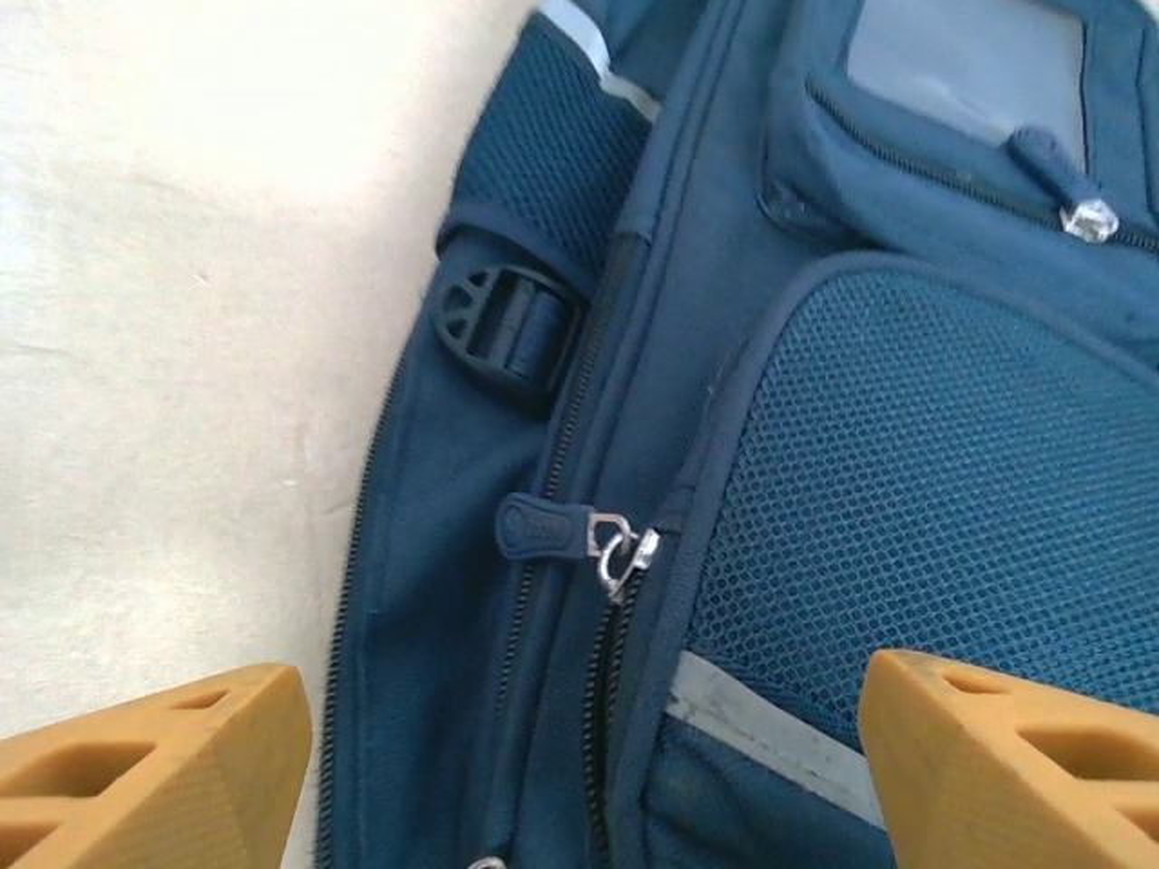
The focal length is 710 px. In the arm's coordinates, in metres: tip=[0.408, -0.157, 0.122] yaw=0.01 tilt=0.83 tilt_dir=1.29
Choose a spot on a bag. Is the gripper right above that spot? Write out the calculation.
Bag: pixel (774, 388)
Spot straight below the gripper: (511, 682)
Offset right in the image ≈ 0.042 m
Offset up in the image ≈ 0.053 m
Image right, in the arm's axes = (cos(yaw), sin(yaw)) = (cos(0.01), sin(0.01)) = (1.000, 0.010)
Image up, in the arm's axes = (-sin(yaw), cos(yaw)) = (-0.010, 1.000)
Move = offset right × image right + offset up × image up = 0.042 × (1.000, 0.010) + 0.053 × (-0.010, 1.000) = (0.041, 0.053) m
New position = tip + move = (0.408, -0.157) + (0.041, 0.053) = (0.449, -0.104) m
Distance to move = √(0.041² + 0.053²) = 0.067 m
Lined up (within 0.02 m)? 0.067 ≥ 0.02, so no
